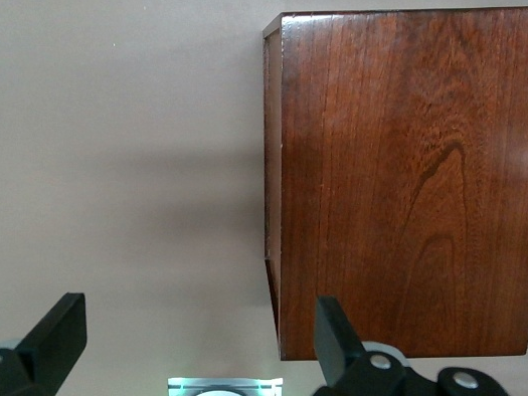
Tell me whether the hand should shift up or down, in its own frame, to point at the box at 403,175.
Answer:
Go up.
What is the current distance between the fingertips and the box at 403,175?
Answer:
Around 9.9 inches to the box at 403,175.
